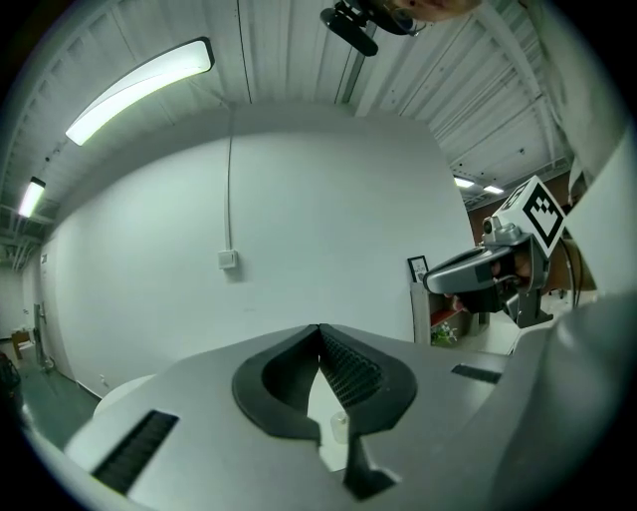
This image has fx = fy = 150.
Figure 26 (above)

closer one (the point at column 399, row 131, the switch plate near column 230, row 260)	The switch plate near column 230, row 260
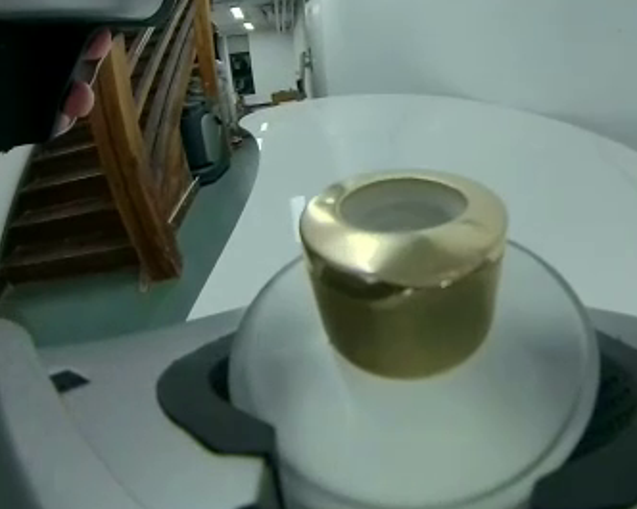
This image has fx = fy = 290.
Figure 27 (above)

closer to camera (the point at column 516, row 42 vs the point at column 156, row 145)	The point at column 516, row 42
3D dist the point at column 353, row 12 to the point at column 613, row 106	1.72 m
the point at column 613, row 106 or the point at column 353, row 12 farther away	The point at column 353, row 12
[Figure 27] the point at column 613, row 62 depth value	0.22 m
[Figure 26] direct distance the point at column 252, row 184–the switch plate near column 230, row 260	0.45 m
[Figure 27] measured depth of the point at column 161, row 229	1.48 m
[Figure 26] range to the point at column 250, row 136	0.81 m
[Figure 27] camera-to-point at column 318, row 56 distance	2.85 m
